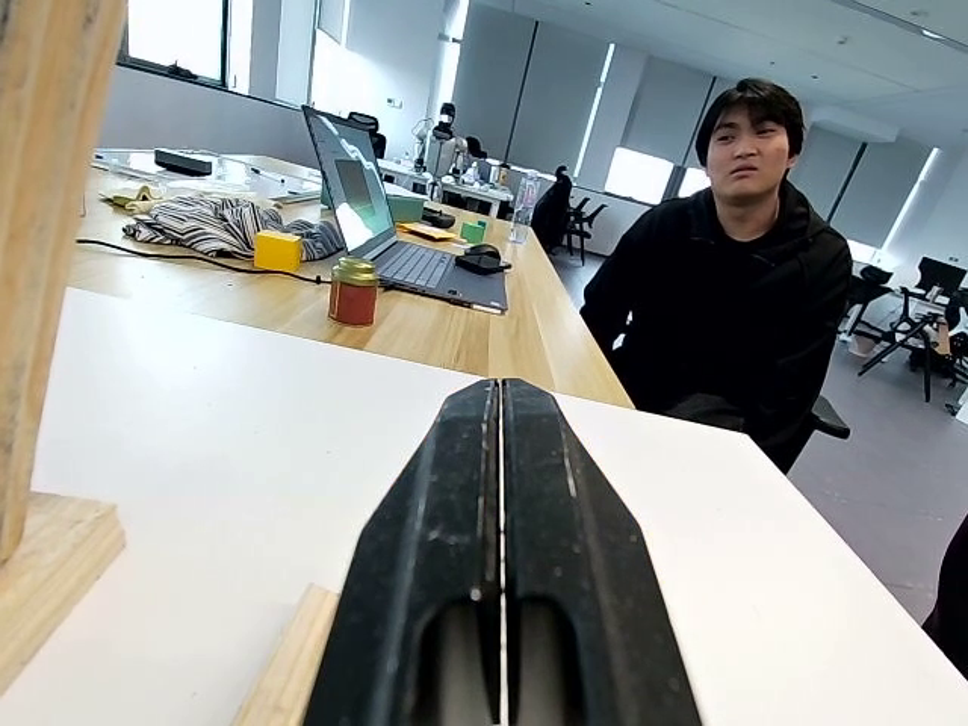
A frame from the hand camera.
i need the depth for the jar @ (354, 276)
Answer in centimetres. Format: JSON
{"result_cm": 52.4}
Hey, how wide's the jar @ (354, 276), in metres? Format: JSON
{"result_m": 0.049}
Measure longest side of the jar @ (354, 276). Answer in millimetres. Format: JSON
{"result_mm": 75}
